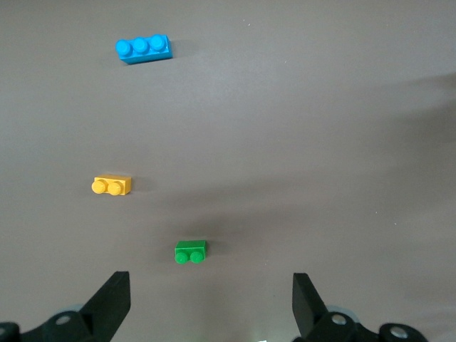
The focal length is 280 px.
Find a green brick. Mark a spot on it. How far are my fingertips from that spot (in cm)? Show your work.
Where the fingertips would meet: at (212, 278), depth ≈ 16.4 cm
Green brick: at (191, 251), depth ≈ 58.7 cm
Forward = object depth - fingertip depth = 58.7 - 16.4 = 42.3 cm
Right of the fingertips ≈ -7.2 cm
Down from the fingertips ≈ 10.3 cm
Straight-line distance = √(forward² + right² + down²) = √(42.3² + (-7.2)² + 10.3²) = 44.1 cm
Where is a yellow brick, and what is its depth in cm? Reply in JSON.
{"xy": [112, 184], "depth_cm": 54.7}
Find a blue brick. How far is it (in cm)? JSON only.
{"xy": [144, 48], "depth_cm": 50.5}
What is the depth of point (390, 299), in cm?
65.2
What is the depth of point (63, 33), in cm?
54.0
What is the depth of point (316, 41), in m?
0.547
